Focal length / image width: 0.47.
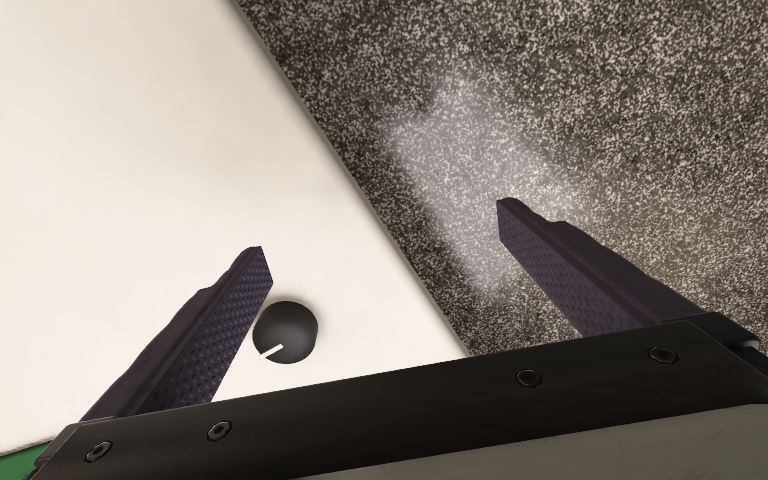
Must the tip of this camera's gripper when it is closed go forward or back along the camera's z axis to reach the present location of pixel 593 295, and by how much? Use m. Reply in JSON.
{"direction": "back", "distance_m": 0.096}

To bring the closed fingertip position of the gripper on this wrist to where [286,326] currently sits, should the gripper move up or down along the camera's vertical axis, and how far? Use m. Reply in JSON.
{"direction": "down", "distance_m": 0.067}

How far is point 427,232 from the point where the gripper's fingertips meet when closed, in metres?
0.893

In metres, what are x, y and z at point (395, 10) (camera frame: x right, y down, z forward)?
(0.027, -0.539, 0.886)

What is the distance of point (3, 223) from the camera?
0.289 meters

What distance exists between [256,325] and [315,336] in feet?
0.159

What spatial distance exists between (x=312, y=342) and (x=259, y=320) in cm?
4.7

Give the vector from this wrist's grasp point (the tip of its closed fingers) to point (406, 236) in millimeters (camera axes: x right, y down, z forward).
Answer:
(67, -12, 887)

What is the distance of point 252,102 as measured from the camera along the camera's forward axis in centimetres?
26.2

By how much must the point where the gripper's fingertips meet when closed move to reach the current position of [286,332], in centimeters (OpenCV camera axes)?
(-7.6, 7.2, 9.3)

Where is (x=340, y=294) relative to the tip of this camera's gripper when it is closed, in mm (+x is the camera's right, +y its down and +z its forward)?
(-35, 45, 110)

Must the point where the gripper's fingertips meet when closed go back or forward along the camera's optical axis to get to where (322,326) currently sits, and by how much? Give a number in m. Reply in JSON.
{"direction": "forward", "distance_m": 0.122}

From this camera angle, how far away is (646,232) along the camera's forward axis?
111.0 cm

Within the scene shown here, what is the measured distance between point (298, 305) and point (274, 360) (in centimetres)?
5.0

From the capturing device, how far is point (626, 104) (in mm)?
976

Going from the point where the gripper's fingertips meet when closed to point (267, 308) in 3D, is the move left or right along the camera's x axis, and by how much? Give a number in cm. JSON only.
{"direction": "left", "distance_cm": 9.6}

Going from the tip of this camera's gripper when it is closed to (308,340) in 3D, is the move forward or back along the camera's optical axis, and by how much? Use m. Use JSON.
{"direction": "forward", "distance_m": 0.100}

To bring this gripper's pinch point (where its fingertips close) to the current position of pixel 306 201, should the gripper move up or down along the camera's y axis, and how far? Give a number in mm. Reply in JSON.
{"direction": "up", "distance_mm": 31}

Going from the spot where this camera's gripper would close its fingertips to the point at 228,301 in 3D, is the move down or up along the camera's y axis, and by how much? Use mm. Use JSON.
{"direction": "down", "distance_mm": 24}

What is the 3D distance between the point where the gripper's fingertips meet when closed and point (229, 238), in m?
0.150
